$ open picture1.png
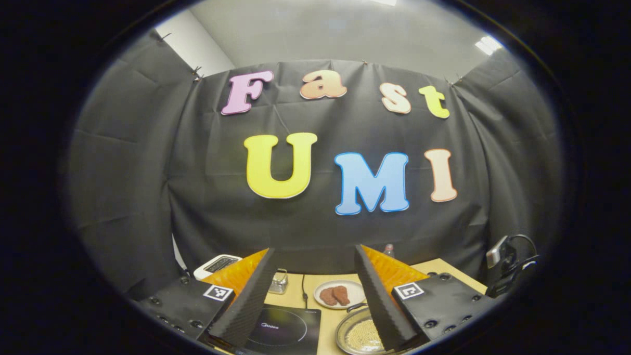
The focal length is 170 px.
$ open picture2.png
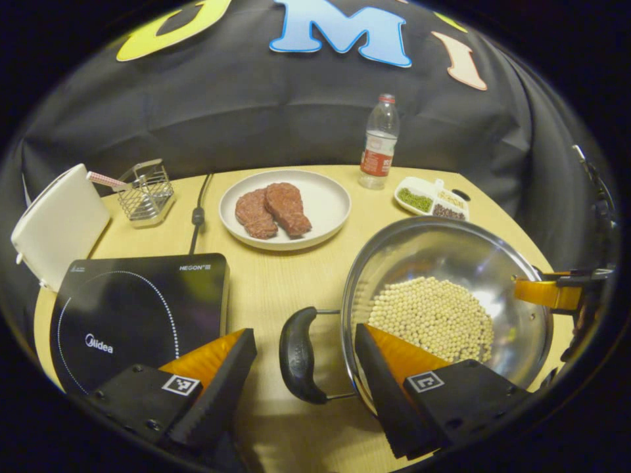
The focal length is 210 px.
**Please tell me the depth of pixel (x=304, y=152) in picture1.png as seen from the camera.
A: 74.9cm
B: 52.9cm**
A: 74.9cm

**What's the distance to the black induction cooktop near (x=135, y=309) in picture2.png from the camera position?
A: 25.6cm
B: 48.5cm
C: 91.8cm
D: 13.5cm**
D: 13.5cm

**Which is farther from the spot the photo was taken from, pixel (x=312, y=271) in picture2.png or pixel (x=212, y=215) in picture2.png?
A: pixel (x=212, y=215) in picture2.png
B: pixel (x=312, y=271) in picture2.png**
A: pixel (x=212, y=215) in picture2.png

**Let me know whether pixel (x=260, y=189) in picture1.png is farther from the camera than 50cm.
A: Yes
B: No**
A: Yes

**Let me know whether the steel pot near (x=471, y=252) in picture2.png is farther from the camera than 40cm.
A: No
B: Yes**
A: No

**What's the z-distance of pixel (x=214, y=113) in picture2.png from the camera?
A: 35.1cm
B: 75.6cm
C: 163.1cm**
A: 35.1cm

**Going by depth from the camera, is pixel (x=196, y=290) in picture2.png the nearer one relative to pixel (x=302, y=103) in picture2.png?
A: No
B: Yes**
B: Yes

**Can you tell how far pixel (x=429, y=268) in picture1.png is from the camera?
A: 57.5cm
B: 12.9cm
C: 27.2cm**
A: 57.5cm

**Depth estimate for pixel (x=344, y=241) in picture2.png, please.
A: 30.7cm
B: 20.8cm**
A: 30.7cm

